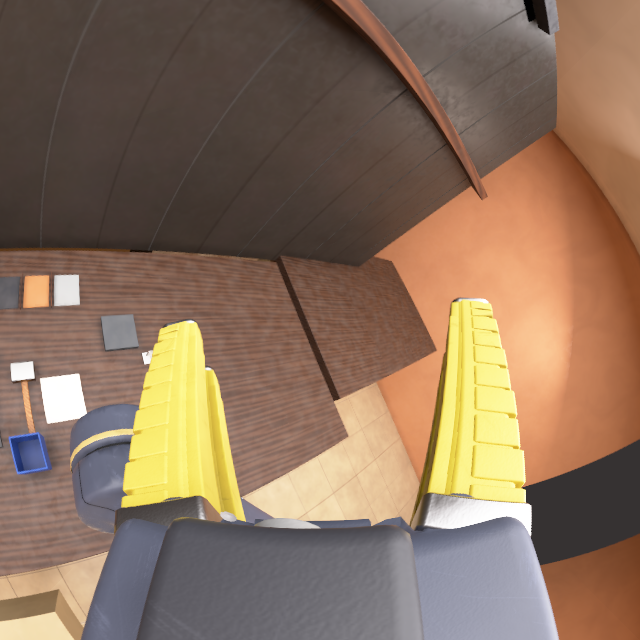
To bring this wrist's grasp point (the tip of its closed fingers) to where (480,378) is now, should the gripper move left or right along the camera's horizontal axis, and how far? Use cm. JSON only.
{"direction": "right", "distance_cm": 4.7}

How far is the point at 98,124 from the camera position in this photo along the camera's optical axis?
0.375m

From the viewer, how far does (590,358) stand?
1.589 metres

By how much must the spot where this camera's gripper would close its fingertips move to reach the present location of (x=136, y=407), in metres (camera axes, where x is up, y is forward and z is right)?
(-0.046, 0.019, -0.126)

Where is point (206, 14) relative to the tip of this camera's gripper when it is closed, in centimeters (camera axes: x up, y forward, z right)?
(54.1, 13.3, -19.9)

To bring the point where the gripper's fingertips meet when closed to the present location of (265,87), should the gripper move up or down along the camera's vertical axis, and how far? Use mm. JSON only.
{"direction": "up", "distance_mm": 516}

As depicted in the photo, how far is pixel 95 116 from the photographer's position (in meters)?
0.356

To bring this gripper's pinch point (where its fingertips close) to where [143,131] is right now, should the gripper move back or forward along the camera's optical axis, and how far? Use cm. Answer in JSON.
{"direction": "forward", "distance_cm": 30.8}

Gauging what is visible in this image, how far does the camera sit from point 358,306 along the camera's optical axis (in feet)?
4.849

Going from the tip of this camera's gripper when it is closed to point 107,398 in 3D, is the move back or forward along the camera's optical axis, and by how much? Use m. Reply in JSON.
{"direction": "forward", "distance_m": 0.377}

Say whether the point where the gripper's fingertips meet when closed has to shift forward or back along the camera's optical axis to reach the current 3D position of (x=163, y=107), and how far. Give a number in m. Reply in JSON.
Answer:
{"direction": "forward", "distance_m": 0.281}

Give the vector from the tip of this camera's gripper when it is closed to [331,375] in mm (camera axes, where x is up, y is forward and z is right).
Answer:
(-197, 945, 41)

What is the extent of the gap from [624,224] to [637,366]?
1.106 m

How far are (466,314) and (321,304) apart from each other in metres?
1.151

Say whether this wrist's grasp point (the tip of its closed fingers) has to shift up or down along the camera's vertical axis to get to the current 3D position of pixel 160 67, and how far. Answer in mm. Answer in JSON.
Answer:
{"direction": "up", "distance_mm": 480}

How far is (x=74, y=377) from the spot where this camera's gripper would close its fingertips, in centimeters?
65.2

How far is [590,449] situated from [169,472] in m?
2.921

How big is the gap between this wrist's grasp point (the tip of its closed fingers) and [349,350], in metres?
1.113

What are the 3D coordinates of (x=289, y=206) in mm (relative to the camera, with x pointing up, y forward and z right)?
(384, 939, -103)

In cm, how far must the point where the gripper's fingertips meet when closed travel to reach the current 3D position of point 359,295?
141.8
